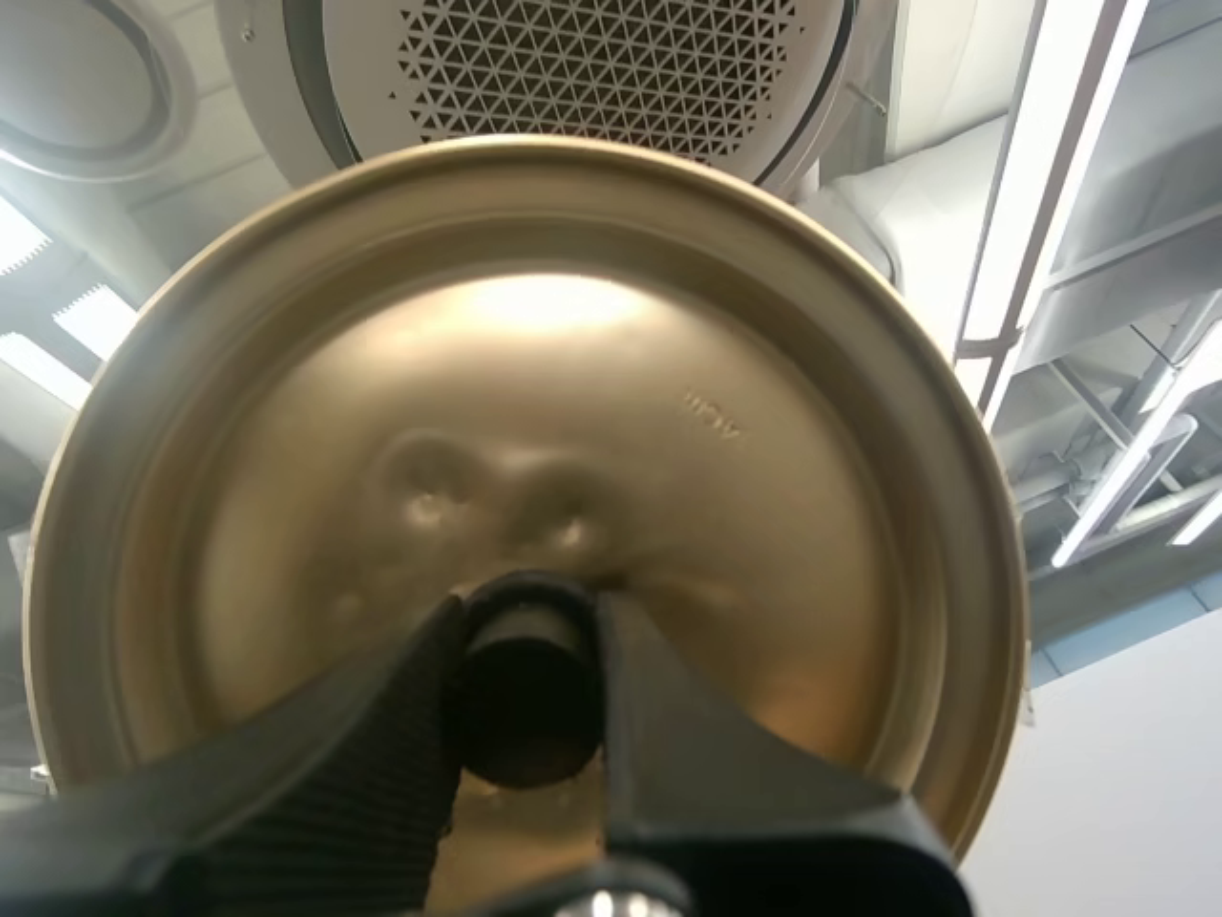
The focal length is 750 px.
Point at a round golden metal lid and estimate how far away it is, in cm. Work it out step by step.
Position in the image: (478, 362)
Edges: (66, 443), (1008, 513)
Apparent size = sqrt((1008 - 66)^2 + (513 - 443)^2) = 945 px
Physical size ≈ 16.6 cm
Distance from the camera = focal length * physical size / apparent size = 750 * 16.6 / 945 = 13.2 cm
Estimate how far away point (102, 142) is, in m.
0.865
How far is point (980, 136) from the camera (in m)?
1.945
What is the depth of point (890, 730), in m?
0.143
